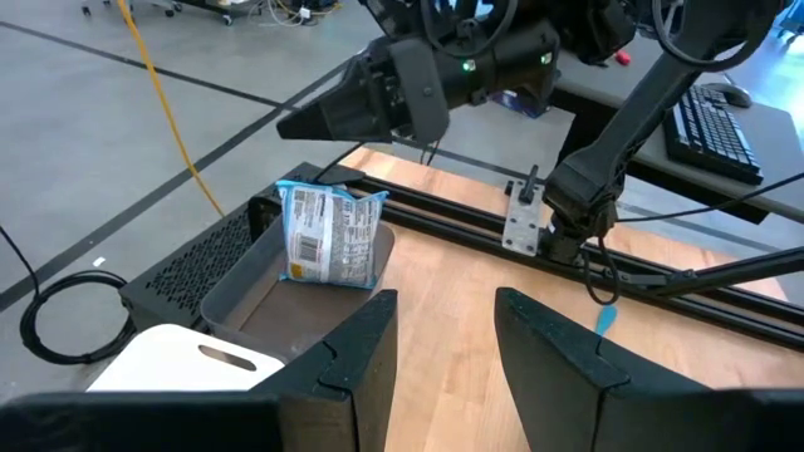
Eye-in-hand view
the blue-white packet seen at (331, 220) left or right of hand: left
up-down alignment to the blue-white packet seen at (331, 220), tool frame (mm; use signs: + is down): 86
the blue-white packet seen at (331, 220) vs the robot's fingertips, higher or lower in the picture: higher
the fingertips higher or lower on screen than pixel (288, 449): higher
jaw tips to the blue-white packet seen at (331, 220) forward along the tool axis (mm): 325
